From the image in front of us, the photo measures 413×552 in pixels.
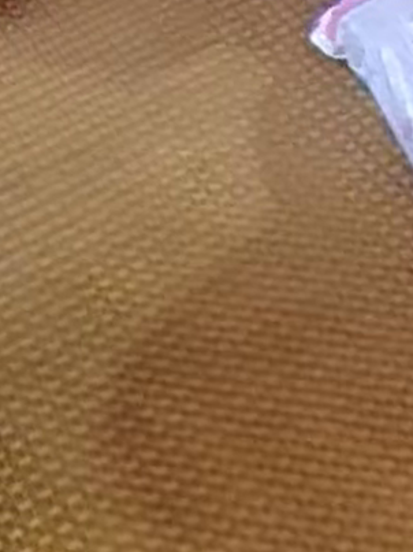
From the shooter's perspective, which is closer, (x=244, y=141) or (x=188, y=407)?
(x=188, y=407)

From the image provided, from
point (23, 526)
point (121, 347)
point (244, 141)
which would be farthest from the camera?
point (244, 141)

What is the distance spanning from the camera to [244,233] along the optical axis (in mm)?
825

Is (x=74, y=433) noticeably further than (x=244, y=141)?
No

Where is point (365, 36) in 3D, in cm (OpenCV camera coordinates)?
(12.4, -18.5, 83.2)

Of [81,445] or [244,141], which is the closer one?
[81,445]

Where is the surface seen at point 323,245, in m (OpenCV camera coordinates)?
(0.088, -0.024, 0.825)

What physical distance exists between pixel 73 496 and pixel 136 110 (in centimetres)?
32.1

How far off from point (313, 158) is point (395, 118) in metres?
0.074

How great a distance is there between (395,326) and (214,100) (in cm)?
23.6

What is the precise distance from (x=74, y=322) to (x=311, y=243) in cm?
19.0

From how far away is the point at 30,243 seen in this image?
80.3 centimetres

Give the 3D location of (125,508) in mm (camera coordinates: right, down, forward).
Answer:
(-53, 148, 714)

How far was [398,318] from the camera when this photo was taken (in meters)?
0.804

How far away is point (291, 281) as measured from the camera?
31.88 inches

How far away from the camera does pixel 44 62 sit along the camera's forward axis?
893 millimetres

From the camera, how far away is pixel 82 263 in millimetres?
798

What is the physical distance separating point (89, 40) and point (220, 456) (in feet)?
1.240

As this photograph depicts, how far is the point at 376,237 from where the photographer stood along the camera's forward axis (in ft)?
2.728

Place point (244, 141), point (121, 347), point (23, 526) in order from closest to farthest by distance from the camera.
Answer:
point (23, 526), point (121, 347), point (244, 141)

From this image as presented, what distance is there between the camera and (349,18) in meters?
0.849

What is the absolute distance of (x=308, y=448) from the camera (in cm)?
74.8

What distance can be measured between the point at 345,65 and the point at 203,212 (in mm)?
192
